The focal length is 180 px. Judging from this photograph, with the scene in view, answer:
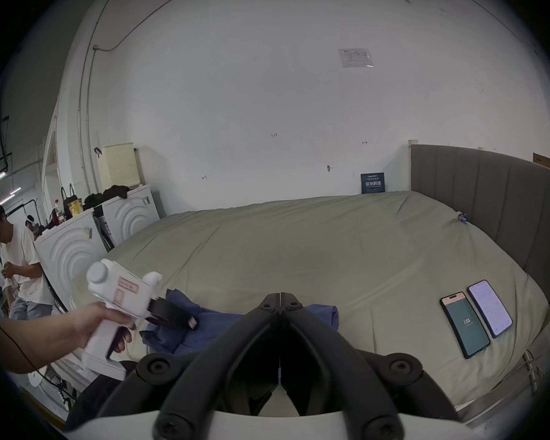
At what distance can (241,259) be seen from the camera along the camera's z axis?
1.956ft

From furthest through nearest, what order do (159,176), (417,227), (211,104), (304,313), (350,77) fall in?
(159,176) > (211,104) > (350,77) > (417,227) > (304,313)

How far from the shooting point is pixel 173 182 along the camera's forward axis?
4.859 ft

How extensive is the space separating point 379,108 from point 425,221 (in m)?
0.869

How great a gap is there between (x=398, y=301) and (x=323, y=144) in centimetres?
105.9

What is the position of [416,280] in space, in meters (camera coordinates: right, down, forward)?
(0.350, 0.152, 0.328)

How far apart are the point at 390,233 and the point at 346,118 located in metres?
0.866

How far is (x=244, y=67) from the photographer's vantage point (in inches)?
38.44

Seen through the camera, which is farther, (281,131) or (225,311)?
(281,131)

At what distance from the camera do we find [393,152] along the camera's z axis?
39.17 inches

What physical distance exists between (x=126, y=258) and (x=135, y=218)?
2.129ft

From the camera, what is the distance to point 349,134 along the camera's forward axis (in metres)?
1.032

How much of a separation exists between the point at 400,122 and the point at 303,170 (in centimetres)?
81.0

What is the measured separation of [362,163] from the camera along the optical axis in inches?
42.63

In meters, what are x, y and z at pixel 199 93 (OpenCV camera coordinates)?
(-0.617, -1.025, 1.112)

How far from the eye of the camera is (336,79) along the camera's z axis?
2.935 ft

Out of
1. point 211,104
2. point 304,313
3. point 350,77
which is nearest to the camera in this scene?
point 304,313

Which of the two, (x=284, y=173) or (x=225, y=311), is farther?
(x=284, y=173)

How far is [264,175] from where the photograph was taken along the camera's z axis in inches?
50.03

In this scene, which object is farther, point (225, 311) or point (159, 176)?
point (159, 176)

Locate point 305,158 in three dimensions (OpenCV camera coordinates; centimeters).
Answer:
(21.3, -42.9, 116.2)

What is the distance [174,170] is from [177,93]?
72.1cm

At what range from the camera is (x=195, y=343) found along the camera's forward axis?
285 millimetres
